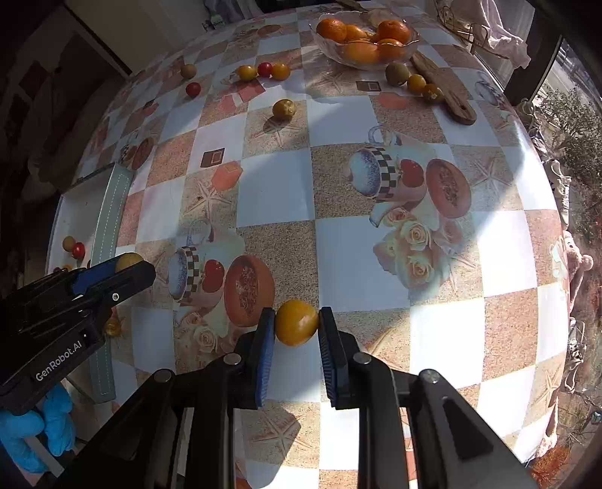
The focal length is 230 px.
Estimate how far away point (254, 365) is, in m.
0.076
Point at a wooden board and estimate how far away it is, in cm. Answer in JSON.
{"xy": [443, 90], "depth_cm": 15.4}
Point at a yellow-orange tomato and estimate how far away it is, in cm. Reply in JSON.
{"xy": [296, 322], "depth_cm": 11.0}
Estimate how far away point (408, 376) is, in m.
0.070
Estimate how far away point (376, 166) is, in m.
0.164
